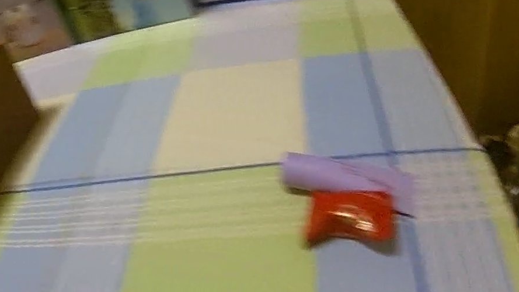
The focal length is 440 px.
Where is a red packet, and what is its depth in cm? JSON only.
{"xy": [340, 214], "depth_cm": 29.7}
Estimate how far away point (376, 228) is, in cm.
28.7
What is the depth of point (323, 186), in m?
0.331
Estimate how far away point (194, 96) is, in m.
0.479
